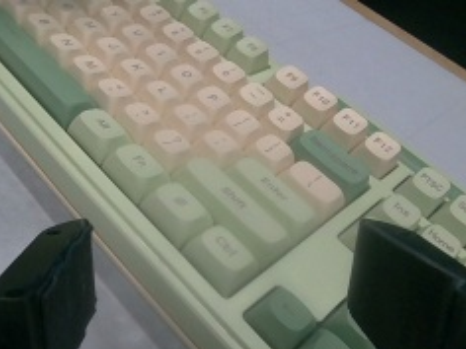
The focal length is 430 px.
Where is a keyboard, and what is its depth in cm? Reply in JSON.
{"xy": [222, 166], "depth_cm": 17.4}
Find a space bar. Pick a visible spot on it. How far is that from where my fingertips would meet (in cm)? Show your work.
Where the fingertips would meet: at (222, 269), depth ≈ 11.2 cm
Space bar: at (52, 83), depth ≈ 17.7 cm
Forward = object depth − fingertip depth = 17.7 − 11.2 = 6.5 cm
Right of the fingertips ≈ -6.5 cm
Down from the fingertips ≈ -7.2 cm
Total distance = √(forward² + right² + down²) = √(6.5² + (-6.5)² + (-7.2)²) = 11.7 cm
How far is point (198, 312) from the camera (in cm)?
13.8
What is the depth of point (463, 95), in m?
0.357
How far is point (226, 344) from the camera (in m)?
0.133
